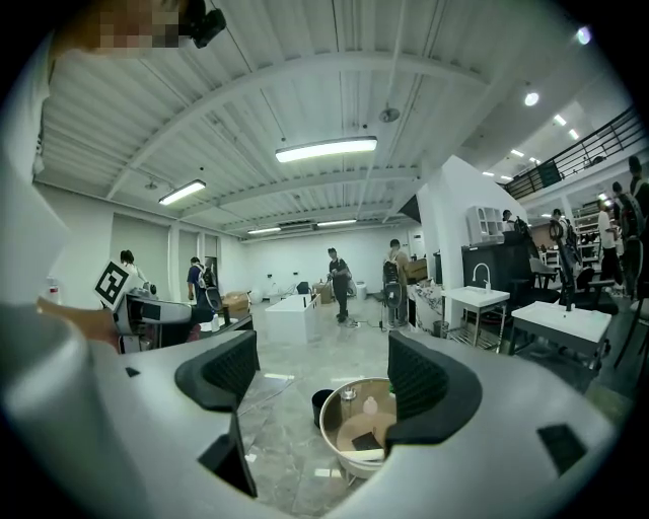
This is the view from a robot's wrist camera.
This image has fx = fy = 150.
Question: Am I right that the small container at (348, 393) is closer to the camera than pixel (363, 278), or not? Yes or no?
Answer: Yes.

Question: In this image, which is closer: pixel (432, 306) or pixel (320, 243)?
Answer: Pixel (432, 306).

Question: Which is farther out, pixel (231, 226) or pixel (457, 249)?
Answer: I'd go with pixel (231, 226).

